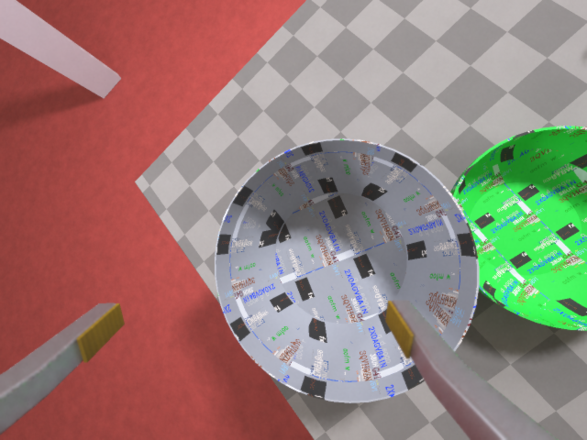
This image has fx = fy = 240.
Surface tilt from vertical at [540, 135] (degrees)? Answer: 7
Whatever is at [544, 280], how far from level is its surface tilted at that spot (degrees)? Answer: 30
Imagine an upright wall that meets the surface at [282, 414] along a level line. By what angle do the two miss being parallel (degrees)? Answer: 90
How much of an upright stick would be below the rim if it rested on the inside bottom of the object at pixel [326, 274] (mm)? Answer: 114
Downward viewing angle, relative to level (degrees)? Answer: 75
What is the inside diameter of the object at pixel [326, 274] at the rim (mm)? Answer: 235
